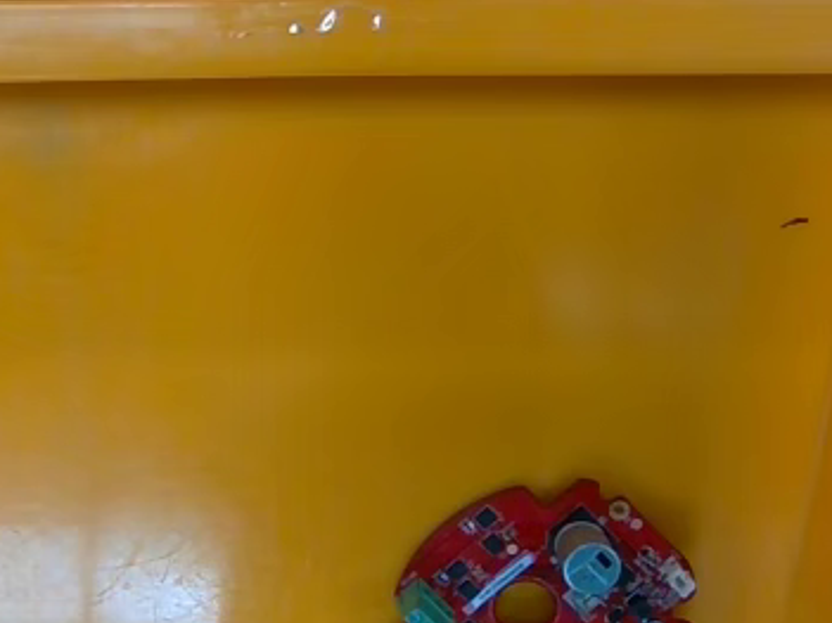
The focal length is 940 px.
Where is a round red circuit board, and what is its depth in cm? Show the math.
Position in the image: (513, 586)
Edge pixels: (403, 574), (688, 621)
Size in the image = sqrt((688 - 403)^2 + (621 - 574)^2) = 289 px
True size: about 9.0 cm
Depth = focal length * true size / size in the image = 940 * 9.0 / 289 = 29.3 cm
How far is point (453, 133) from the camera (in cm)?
24.5
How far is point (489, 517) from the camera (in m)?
0.28
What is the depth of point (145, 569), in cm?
28.3
